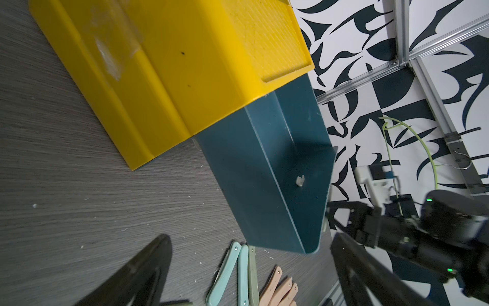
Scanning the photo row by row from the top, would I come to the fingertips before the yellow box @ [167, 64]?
no
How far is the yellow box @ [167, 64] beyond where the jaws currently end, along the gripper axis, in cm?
about 7.3 cm
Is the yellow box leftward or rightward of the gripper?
left
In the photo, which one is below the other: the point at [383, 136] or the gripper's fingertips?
the gripper's fingertips
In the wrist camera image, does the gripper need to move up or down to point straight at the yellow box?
up
